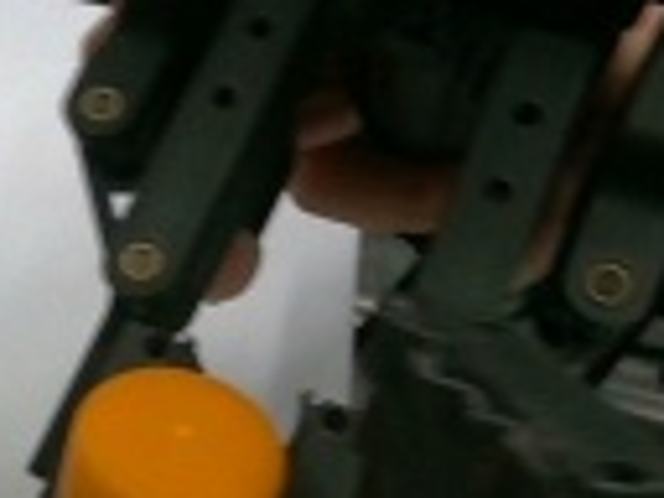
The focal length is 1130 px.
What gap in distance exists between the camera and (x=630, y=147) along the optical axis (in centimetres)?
14.7

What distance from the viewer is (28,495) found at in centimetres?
29.3

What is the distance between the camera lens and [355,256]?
1.400ft

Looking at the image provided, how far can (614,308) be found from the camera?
0.463 feet

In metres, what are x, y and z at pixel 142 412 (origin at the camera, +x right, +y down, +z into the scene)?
(-0.018, 0.016, 0.109)

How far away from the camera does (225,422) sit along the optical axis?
111 millimetres

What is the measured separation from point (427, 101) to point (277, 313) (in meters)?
0.219

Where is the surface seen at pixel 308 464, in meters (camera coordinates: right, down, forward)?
(-0.003, 0.024, 0.129)

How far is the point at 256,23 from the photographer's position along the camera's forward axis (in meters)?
0.157

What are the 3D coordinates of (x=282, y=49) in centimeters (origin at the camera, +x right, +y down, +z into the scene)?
(-0.7, -2.6, 15.6)

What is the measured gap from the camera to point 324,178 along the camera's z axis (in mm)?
196

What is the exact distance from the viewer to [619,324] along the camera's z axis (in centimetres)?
14.0

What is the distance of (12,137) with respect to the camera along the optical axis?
17.22 inches
